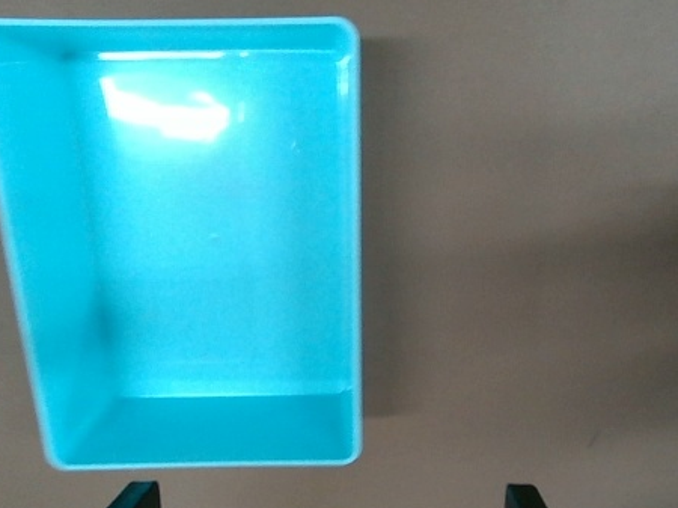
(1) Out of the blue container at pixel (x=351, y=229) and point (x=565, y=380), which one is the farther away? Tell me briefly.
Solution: It would be point (x=565, y=380).
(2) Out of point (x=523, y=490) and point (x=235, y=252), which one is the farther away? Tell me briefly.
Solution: It would be point (x=235, y=252).
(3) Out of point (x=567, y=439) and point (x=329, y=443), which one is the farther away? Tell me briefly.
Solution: It would be point (x=567, y=439).
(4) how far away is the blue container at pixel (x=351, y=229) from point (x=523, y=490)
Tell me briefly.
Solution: Approximately 11.5 inches.
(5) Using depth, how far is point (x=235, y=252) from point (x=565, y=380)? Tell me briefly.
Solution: Straight line: 13.0 inches.
